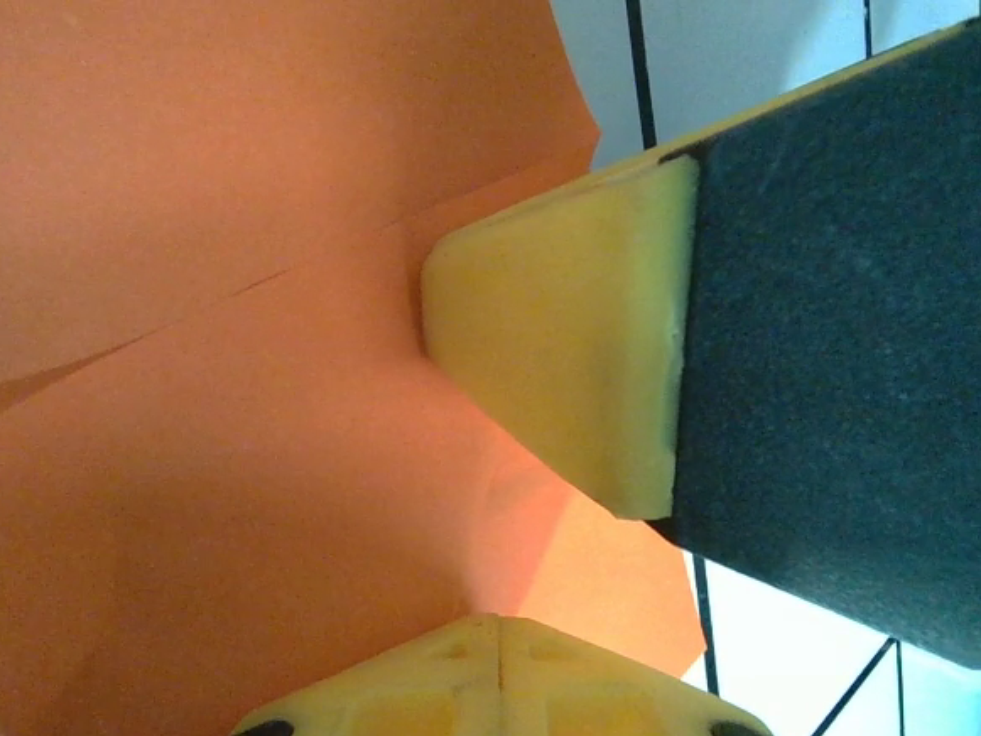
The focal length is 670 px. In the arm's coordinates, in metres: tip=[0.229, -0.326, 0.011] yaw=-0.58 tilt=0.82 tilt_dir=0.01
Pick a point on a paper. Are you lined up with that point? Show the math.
Paper: pixel (198, 338)
Going straight down, the gripper lands at: (477, 646)
Offset right in the picture ~ -0.038 m
Offset up in the picture ~ 0.043 m
Picture right, in the arm's axes = (cos(yaw), sin(yaw)) = (cos(-0.58), sin(-0.58)) = (0.836, -0.548)
Picture up, in the arm's axes = (-sin(yaw), cos(yaw)) = (0.548, 0.836)
Move = offset right * picture right + offset up * picture up = -0.038 * (0.836, -0.548) + 0.043 * (0.548, 0.836) = (-0.008, 0.057) m
Target = tip + move = (0.229, -0.326) + (-0.008, 0.057) = (0.221, -0.269) m
Distance to move = sqrt((-0.008)**2 + 0.057**2) = 0.058 m
Lined up (within 0.02 m)? 0.058 >= 0.02, so no
